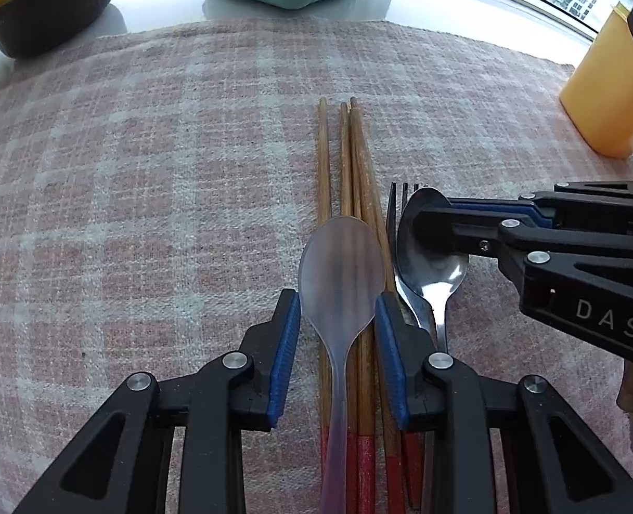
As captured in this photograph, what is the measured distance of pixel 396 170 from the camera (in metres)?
0.169

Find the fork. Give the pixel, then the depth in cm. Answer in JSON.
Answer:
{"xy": [391, 214], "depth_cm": 15.5}

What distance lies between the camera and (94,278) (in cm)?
12.5

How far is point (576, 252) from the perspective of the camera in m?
0.077

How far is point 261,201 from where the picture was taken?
0.151m

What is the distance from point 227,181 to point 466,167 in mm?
141

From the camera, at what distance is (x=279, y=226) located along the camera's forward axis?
148 mm

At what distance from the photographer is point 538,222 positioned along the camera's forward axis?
0.355 feet

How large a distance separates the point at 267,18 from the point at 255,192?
0.572ft

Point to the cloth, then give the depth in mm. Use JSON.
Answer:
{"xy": [126, 203], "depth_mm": 140}

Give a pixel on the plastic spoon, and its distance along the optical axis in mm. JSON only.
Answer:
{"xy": [340, 276], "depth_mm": 132}

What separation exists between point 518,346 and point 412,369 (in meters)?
0.106

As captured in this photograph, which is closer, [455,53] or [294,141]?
[294,141]

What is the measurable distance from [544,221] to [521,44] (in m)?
0.357

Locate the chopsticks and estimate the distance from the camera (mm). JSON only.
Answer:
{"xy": [351, 208], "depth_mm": 154}

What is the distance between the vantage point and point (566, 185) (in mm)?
119

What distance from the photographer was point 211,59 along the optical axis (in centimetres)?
18.2

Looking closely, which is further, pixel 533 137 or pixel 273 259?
pixel 533 137

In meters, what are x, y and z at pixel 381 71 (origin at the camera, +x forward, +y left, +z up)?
(0.200, -0.046, 0.133)

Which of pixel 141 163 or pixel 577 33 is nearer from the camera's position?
pixel 141 163

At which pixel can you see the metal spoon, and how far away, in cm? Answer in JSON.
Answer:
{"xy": [434, 255], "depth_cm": 14.3}

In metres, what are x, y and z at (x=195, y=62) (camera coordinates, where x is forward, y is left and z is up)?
(0.179, 0.086, 0.130)
